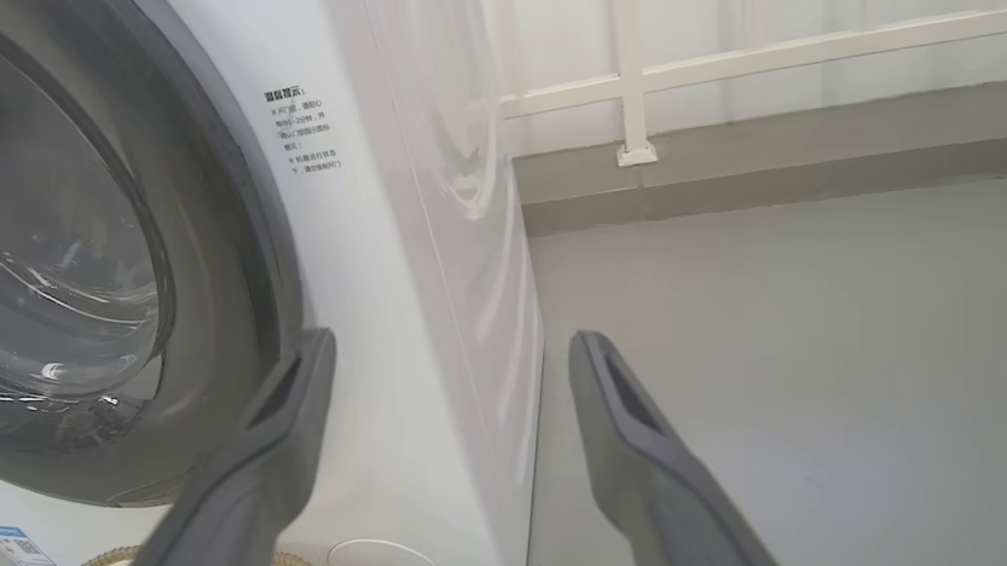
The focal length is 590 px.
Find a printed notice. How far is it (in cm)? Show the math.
Position in the image: (297, 114)
Edges: (291, 86), (315, 172)
Size in the image = √((315 − 291)² + (172 − 86)²) = 89 px
True size ≈ 4.6 cm
Distance = focal length × true size / size in the image = 590 × 4.6 / 89 = 30.5 cm
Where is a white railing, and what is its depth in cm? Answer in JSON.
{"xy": [561, 96], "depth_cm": 119.6}
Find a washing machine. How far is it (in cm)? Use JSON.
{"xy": [82, 104], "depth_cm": 31.7}
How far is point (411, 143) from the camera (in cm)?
37.6
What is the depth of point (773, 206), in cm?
107.2
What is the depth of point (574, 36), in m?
1.157
